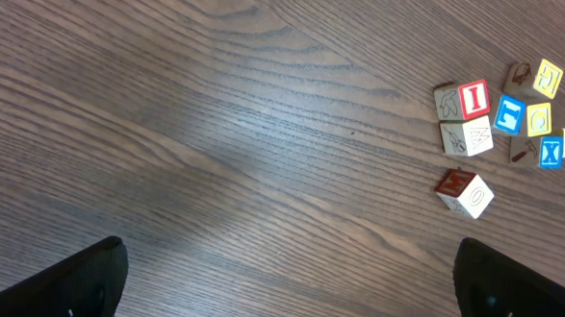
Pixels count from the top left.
Is the red-lettered block at [463, 191] to the gripper's left or to its right?
right
From the tips of the fingers, how far forward along the approach axis is the red-lettered block at [463, 191] in inches?
6.2
